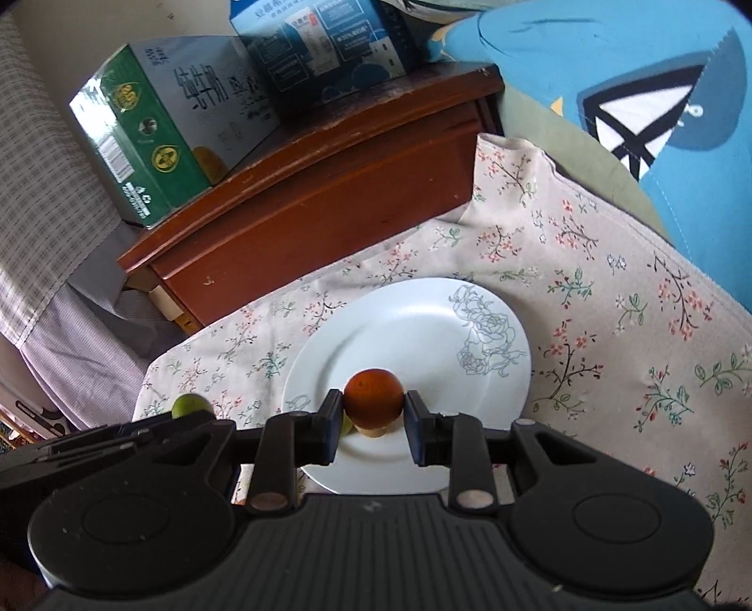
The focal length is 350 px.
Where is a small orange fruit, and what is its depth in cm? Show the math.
Location: (374, 396)
Edges: (350, 377), (394, 421)
Size in the image = √((394 - 350)² + (421 - 377)²) = 62 px
Actual size ≈ 2.6 cm
Distance from the camera = focal length × actual size / size in the image = 350 × 2.6 / 62 = 14.7 cm
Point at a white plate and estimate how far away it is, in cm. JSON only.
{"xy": [423, 329], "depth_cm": 30.3}
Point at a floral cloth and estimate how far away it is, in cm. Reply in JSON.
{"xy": [611, 306], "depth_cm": 22.4}
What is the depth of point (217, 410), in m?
0.349
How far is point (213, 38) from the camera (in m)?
0.360
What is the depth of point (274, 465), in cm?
7.0
